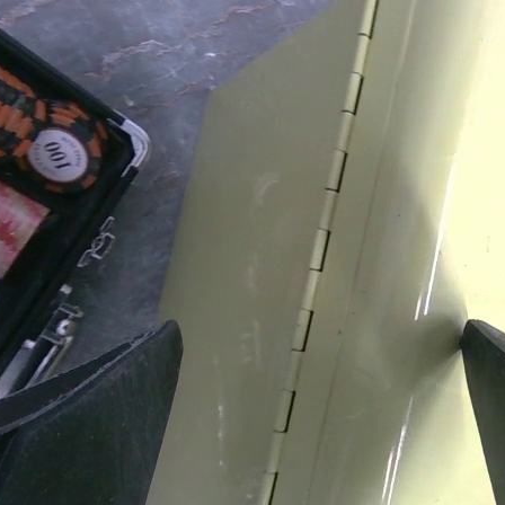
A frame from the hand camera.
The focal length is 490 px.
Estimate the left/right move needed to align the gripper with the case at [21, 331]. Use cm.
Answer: 13.9 left
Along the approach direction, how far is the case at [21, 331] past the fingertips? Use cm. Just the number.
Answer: 4.1
